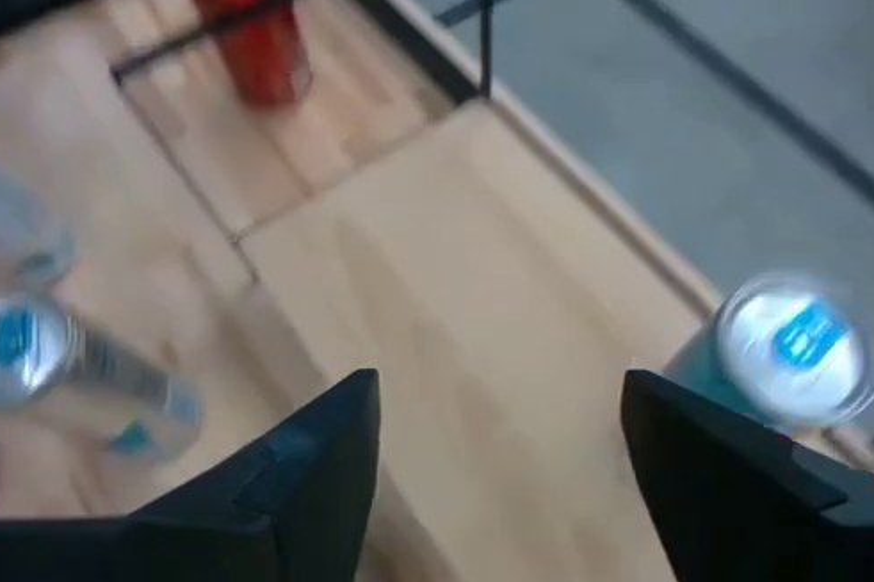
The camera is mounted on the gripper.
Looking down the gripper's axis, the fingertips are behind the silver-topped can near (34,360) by 4.7 inches.
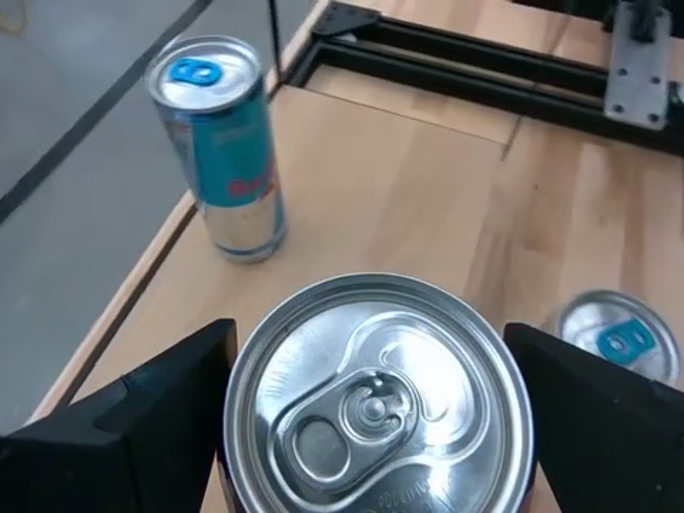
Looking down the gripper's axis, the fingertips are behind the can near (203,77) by 5.1 inches.
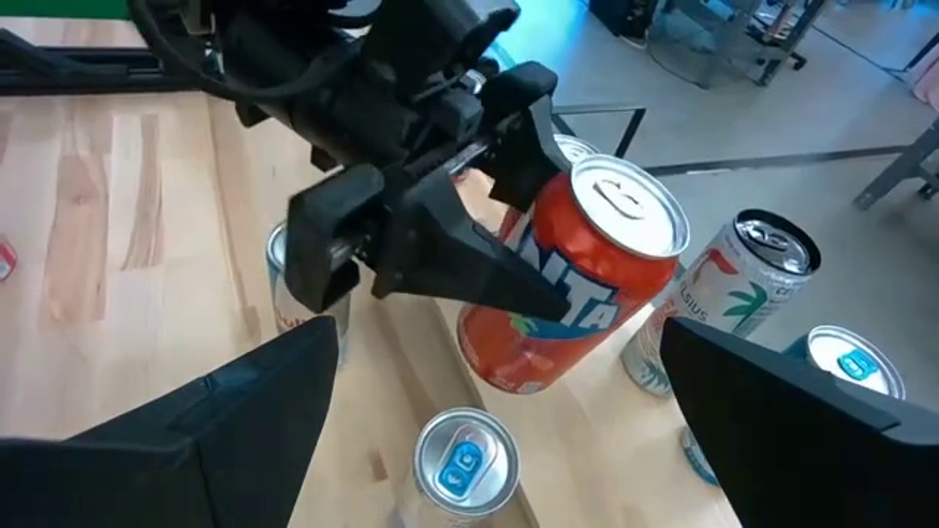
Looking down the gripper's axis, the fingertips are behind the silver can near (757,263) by 6.2 inches.
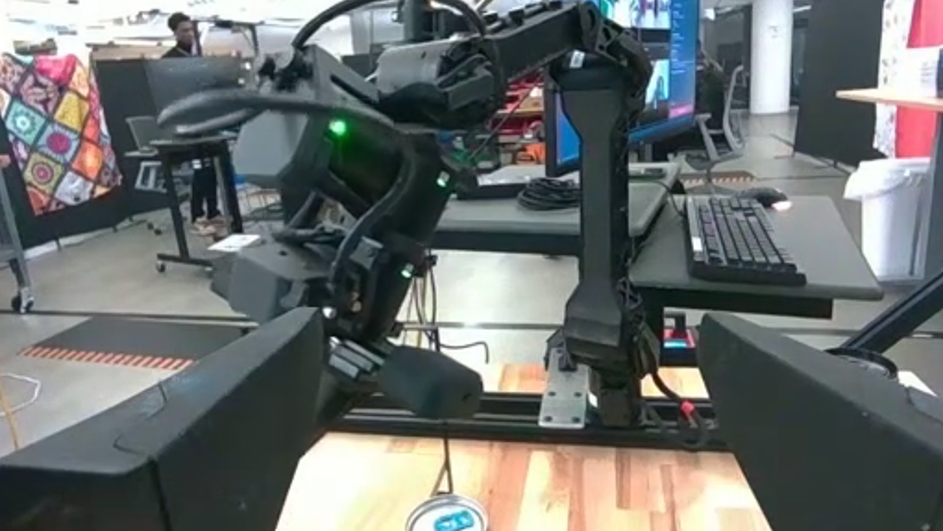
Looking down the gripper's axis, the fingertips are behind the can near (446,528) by 7.3 inches.
